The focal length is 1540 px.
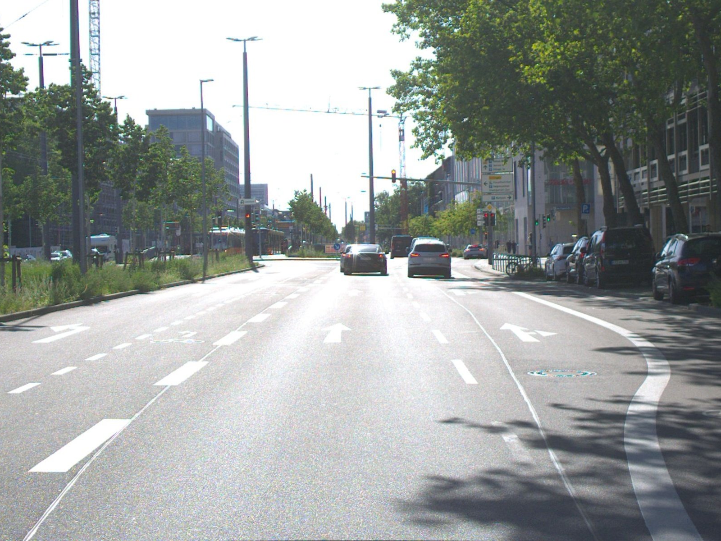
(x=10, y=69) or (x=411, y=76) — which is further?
(x=411, y=76)

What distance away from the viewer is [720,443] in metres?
11.6

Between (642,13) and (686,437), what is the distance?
1975 cm

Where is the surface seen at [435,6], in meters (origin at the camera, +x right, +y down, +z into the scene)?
(3.11, -10.93, 64.50)

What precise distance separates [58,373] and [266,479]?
7.98 m

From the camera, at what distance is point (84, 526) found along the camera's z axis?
324 inches

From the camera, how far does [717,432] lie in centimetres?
1223

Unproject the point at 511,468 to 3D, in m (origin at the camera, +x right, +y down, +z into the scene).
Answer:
(1.03, 1.34, 10.51)

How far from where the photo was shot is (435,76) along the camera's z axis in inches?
3004

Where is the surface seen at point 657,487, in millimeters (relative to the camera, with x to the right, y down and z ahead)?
(1832, 1328, 9559)

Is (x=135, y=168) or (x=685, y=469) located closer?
(x=685, y=469)

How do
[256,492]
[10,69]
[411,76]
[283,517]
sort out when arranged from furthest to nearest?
1. [411,76]
2. [10,69]
3. [256,492]
4. [283,517]

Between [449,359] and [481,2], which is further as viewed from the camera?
[481,2]

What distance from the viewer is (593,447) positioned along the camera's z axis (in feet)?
37.3

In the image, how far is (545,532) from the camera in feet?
26.4

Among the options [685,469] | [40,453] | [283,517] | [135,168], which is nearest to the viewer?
[283,517]

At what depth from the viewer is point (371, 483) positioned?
9.61 metres

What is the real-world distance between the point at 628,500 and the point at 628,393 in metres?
6.07

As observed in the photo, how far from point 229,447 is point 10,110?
71.3ft

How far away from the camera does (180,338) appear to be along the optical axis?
22985 mm

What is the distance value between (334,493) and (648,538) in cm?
210

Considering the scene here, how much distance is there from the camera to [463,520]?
8403mm

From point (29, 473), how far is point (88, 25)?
30.6 m
